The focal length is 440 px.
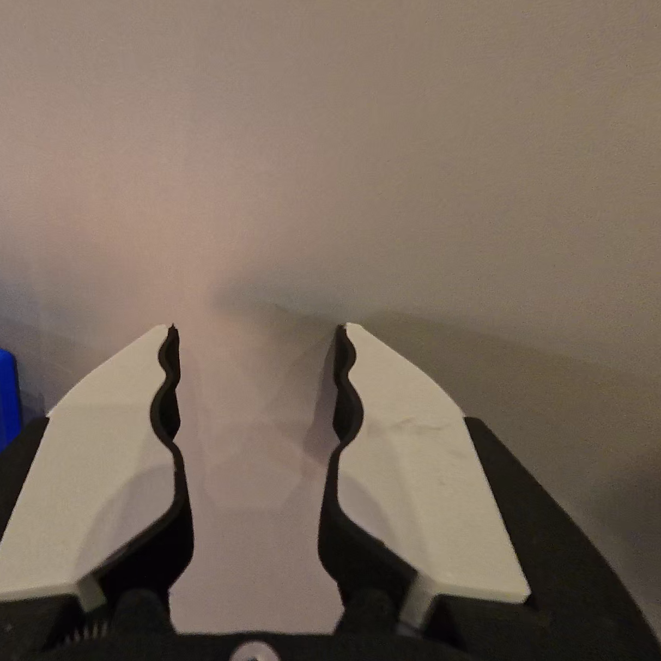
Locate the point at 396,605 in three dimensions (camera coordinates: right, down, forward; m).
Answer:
(0.009, 0.041, 0.065)

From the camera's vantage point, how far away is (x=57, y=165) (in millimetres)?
143

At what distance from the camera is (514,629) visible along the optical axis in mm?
58

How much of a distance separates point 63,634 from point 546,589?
66mm

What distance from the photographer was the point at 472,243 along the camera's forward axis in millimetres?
132

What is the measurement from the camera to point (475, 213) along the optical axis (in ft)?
0.425

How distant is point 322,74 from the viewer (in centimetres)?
12.3

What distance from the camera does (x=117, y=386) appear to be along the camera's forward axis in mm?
91

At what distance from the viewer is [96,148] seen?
13.8 centimetres

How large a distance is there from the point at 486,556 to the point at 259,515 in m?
0.138

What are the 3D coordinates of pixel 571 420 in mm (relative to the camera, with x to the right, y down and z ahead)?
(70, 29, 145)

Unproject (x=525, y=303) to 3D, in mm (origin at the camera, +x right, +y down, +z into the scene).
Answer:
(52, -6, 136)

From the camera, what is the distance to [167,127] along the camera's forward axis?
5.24 inches

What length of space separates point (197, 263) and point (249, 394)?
0.170 ft

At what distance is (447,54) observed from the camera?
0.388 ft
